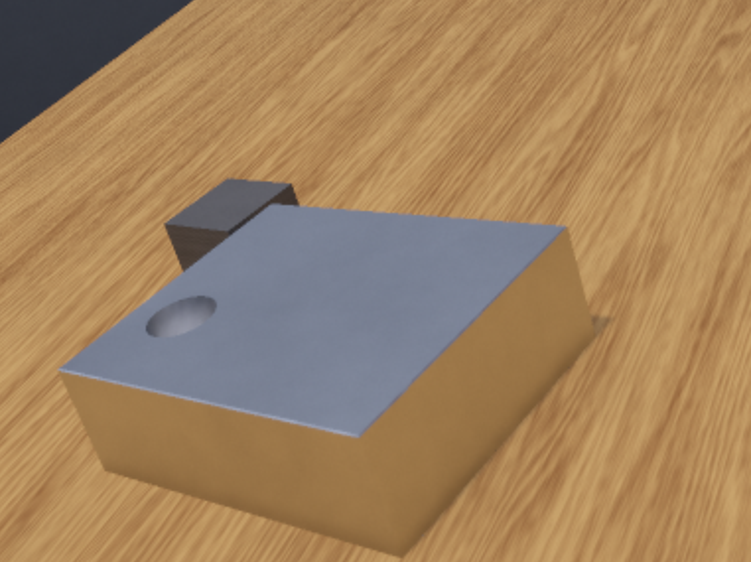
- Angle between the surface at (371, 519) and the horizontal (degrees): 90
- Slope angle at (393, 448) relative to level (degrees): 90
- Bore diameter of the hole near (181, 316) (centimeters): 2.4
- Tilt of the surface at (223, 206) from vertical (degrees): 90
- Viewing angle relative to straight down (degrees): 63
